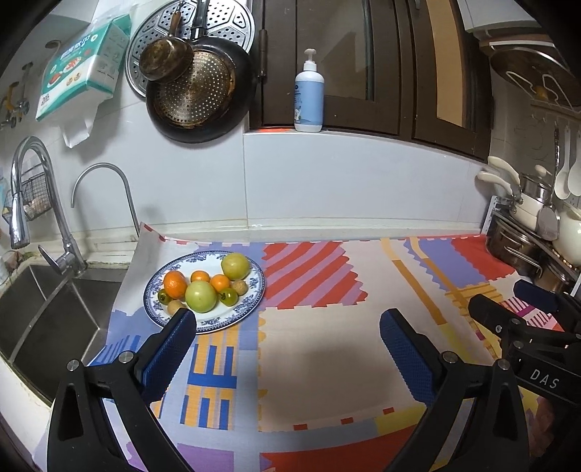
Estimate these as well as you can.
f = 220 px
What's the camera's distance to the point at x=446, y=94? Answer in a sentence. It's 39.0 cm away.
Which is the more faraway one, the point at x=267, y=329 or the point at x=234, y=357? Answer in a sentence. The point at x=267, y=329 is further.
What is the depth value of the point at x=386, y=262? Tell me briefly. 44.7 cm, roughly.
